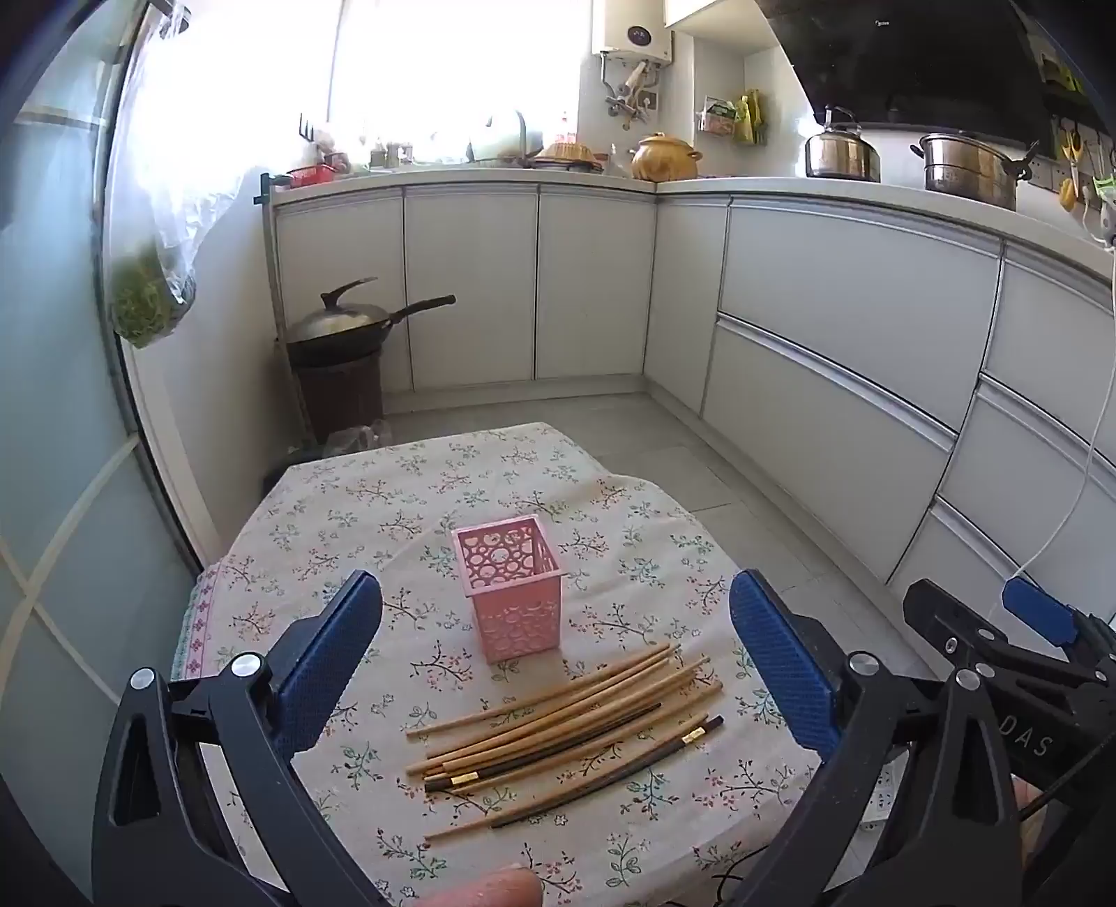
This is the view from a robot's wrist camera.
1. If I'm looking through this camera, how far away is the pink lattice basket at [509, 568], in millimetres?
I'd say 375 millimetres.
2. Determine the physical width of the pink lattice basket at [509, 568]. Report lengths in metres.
About 0.069 metres.
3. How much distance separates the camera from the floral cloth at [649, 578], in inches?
Looks like 17.2 inches.
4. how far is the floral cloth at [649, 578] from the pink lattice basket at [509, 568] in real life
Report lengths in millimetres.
155 millimetres or so.
